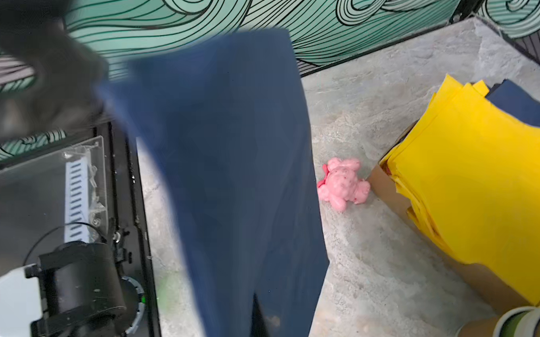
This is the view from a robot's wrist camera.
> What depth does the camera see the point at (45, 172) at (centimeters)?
Close to 44.4 cm.
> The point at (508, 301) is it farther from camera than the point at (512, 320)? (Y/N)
Y
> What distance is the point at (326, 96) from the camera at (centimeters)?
The depth is 49.9 cm.
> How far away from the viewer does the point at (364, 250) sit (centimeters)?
Maybe 38.4 cm.
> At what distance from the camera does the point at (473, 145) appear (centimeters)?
Depth: 39.2 cm.
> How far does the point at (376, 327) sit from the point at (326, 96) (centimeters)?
I get 34.0 cm.
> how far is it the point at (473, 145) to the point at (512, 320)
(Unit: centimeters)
The distance is about 21.0 cm.
